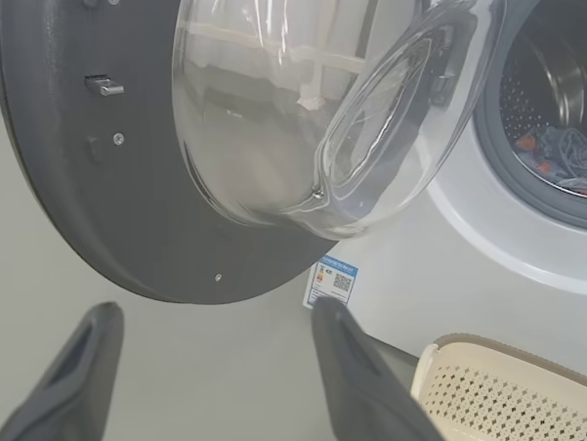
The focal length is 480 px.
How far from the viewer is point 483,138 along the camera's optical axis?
597mm

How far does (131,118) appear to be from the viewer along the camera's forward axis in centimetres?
26.6

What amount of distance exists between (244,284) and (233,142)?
0.540 ft

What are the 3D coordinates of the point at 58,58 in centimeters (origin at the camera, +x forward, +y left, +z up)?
(22.5, 11.6, 8.0)

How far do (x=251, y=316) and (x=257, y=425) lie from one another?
20.1 centimetres

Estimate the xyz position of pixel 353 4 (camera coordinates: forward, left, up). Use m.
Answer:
(0.324, -0.038, 0.142)

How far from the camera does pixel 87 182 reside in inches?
10.51

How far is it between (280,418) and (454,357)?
0.233 metres

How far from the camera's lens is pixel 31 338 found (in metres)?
0.637

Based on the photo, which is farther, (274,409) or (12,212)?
(12,212)

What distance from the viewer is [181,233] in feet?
1.138

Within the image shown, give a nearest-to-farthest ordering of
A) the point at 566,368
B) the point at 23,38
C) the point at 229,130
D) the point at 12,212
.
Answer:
the point at 23,38, the point at 229,130, the point at 566,368, the point at 12,212

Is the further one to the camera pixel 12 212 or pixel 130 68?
pixel 12 212

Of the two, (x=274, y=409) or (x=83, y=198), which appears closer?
(x=83, y=198)

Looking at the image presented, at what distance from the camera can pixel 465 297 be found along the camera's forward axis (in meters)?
0.669

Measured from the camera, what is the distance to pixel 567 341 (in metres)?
0.634

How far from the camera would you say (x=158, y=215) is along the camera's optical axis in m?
0.321

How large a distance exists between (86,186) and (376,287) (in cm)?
52.6

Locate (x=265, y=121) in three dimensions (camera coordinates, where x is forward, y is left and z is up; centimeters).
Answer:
(32.3, 1.9, 6.6)

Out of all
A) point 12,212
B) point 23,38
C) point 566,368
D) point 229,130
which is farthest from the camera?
point 12,212

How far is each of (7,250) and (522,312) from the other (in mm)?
804

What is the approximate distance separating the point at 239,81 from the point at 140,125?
0.229 feet

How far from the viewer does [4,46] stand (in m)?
0.222
